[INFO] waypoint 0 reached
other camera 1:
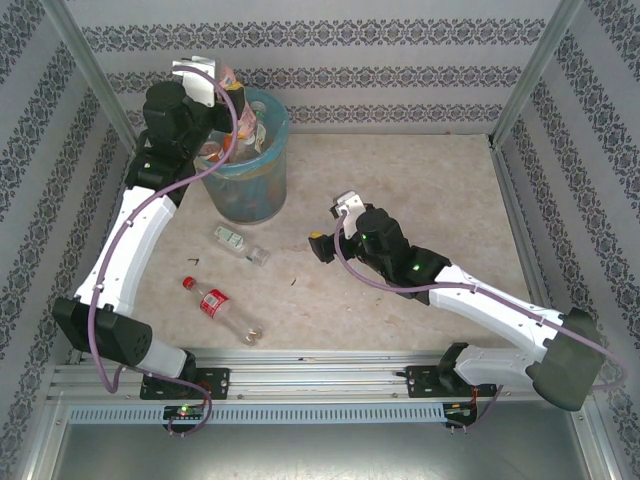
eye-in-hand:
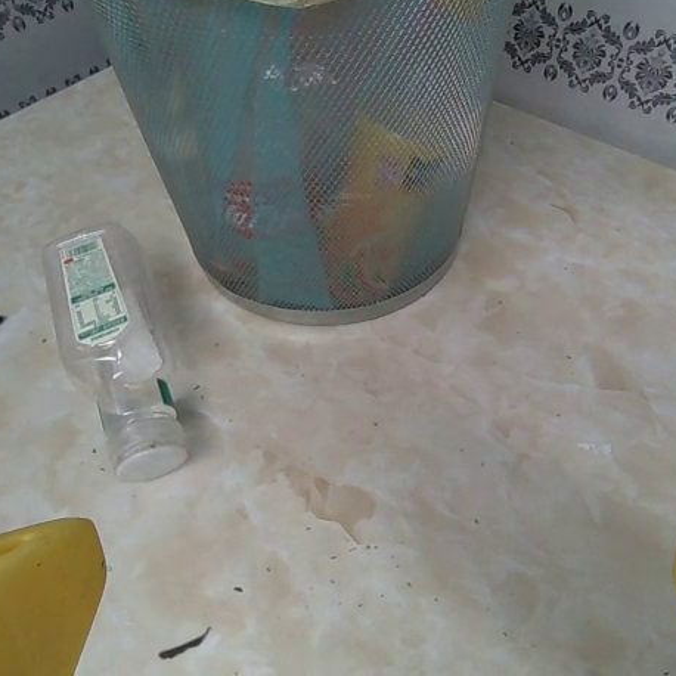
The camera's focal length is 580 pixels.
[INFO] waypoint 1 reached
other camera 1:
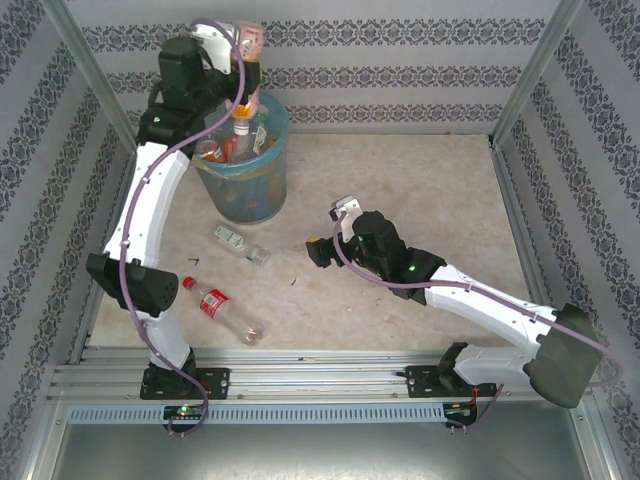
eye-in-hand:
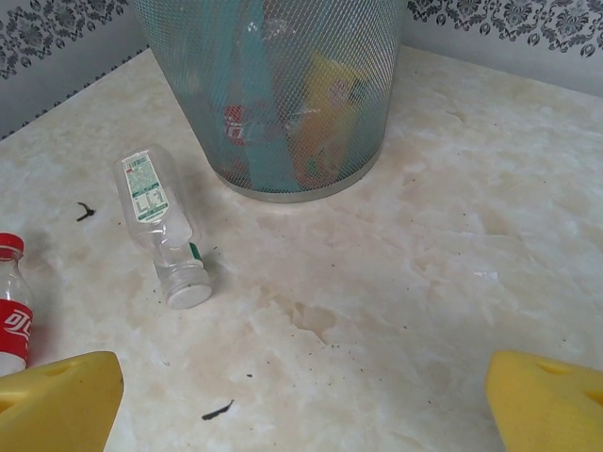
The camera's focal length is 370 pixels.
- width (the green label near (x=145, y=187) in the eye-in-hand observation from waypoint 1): 0.029 m
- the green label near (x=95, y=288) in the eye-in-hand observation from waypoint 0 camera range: 0.347 m
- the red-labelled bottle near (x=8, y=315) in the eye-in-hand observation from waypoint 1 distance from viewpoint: 0.298 m
